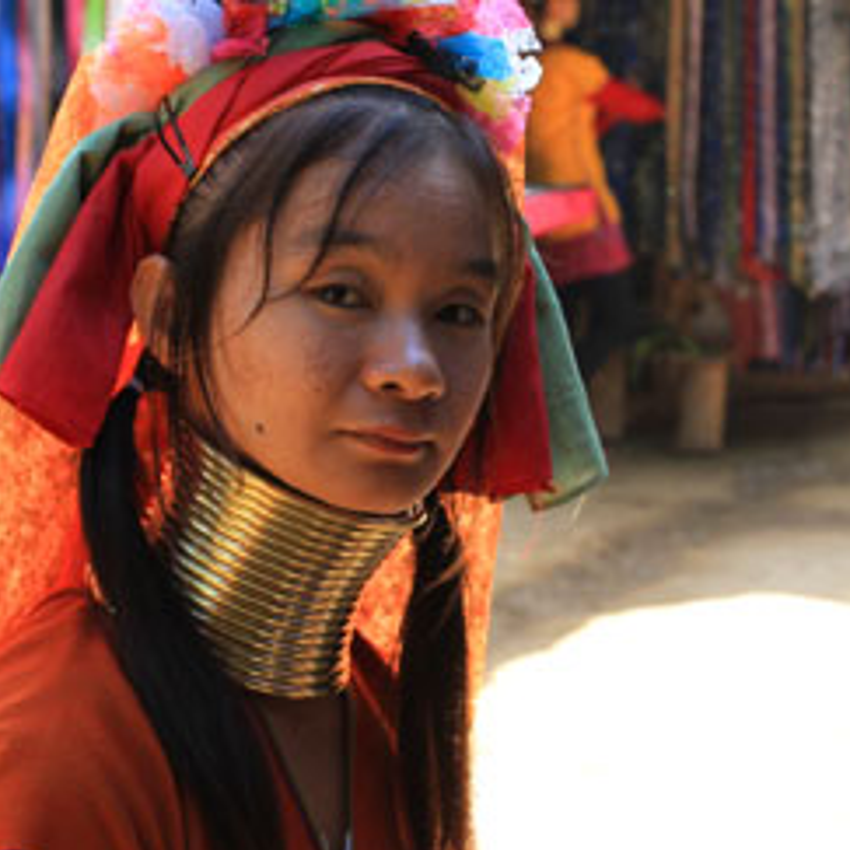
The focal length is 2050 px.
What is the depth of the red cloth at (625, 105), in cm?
825.8
